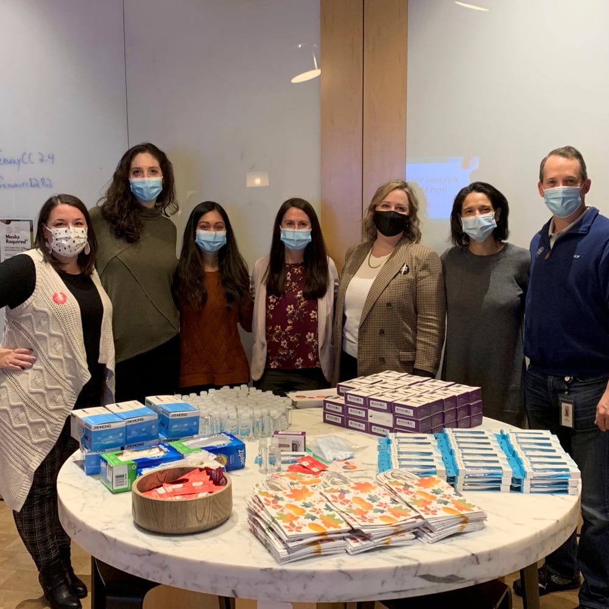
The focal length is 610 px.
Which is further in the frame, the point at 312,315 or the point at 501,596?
the point at 312,315

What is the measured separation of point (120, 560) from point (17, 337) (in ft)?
4.76

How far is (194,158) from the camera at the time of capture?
3.57 m

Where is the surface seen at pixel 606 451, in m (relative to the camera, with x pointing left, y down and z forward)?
(-1.12, 0.55, 2.25)

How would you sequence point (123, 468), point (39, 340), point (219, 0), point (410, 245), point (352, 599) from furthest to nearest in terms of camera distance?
point (219, 0) → point (410, 245) → point (39, 340) → point (123, 468) → point (352, 599)

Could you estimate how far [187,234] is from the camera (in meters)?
3.05

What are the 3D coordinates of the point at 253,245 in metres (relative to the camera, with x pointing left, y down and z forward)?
(0.30, -0.35, 3.57)

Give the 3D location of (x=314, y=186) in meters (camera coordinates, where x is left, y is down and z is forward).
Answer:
(-0.06, -0.67, 3.43)

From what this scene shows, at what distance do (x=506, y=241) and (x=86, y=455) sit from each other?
2.13m

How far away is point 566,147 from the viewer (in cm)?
245

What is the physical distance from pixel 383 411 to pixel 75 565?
179 centimetres

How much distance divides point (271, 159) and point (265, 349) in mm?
1164

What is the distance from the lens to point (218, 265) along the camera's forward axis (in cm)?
307

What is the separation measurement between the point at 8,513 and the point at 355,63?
3137mm

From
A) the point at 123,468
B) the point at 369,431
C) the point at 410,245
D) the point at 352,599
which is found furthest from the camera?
the point at 410,245

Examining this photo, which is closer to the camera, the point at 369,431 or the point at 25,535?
the point at 369,431

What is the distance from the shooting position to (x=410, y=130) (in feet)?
10.7

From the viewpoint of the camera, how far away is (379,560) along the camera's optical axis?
1.17 m

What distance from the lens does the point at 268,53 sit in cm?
342

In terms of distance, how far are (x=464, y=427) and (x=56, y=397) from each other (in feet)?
5.12

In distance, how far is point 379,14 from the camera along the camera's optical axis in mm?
3209

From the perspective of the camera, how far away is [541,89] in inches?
118

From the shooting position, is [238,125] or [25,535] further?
[238,125]
